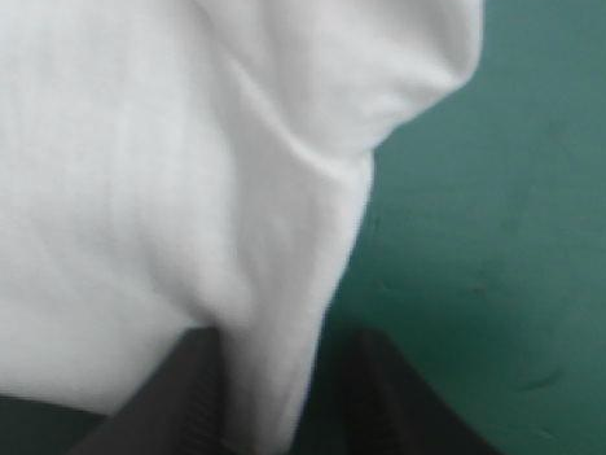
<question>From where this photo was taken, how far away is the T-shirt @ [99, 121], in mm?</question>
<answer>109 millimetres.</answer>
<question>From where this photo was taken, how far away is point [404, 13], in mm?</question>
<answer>104 millimetres.</answer>
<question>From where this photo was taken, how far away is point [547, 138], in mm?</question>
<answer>119 millimetres.</answer>
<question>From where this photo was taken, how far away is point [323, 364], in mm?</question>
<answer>124 millimetres.</answer>
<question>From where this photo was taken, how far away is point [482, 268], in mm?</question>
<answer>122 millimetres.</answer>
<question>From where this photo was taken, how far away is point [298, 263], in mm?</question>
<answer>110 millimetres.</answer>
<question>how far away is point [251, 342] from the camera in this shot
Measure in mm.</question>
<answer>115 millimetres.</answer>
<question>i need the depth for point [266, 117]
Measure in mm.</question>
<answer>107 millimetres.</answer>
